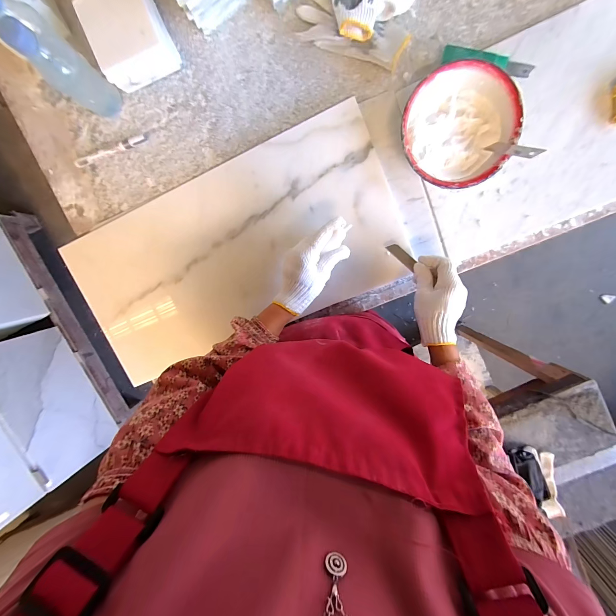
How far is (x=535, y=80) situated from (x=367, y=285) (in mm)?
424

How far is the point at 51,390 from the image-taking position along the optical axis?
1161 millimetres

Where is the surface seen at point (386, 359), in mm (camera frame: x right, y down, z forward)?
(83, 54, 277)

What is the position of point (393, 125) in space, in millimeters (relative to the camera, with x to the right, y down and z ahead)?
(144, -306, 445)

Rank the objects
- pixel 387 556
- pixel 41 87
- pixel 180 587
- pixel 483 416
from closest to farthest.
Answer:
pixel 180 587 < pixel 387 556 < pixel 483 416 < pixel 41 87

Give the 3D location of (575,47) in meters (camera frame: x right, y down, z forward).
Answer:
(0.421, -0.409, 0.417)

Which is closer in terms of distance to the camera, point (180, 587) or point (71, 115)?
point (180, 587)

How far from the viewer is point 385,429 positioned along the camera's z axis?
0.205 meters

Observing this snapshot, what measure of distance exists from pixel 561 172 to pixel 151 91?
0.731m

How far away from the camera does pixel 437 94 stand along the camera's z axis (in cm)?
40.8

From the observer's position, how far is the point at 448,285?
39.7 centimetres

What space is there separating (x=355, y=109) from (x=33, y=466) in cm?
164.7

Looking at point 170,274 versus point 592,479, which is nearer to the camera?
point 170,274

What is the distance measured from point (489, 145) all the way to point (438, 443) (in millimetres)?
473

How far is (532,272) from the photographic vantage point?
1.330 m

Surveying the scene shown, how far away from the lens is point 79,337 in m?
1.295

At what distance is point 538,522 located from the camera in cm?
27.5

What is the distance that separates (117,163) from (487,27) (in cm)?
67.1

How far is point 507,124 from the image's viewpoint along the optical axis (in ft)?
1.338

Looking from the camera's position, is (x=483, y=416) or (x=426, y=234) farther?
(x=426, y=234)

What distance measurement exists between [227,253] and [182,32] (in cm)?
37.8

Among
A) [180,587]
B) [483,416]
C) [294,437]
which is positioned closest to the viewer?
[180,587]

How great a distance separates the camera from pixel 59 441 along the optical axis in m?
1.154
